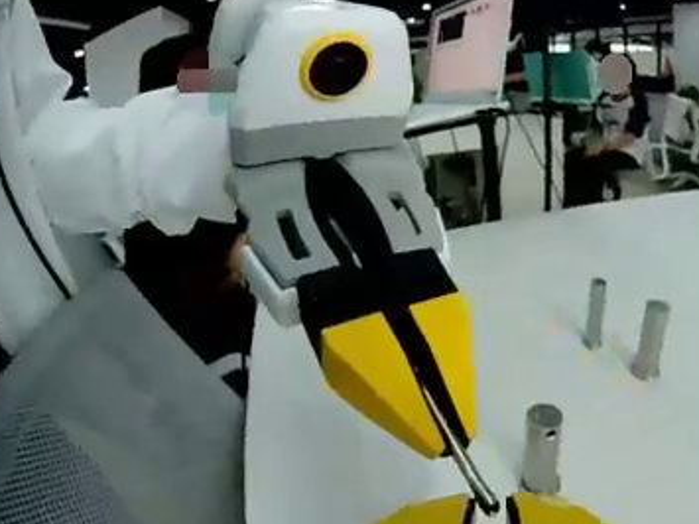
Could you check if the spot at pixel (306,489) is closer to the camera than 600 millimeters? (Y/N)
Y.
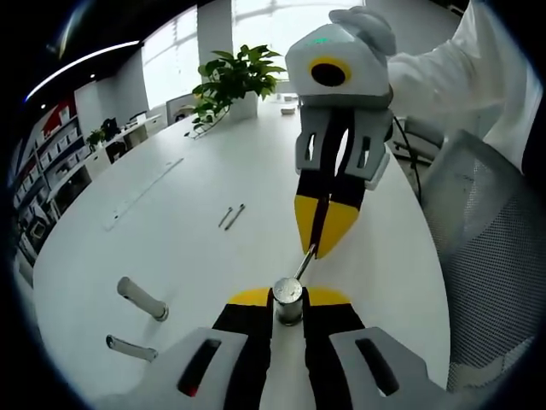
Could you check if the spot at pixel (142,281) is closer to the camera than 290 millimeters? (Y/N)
Y.
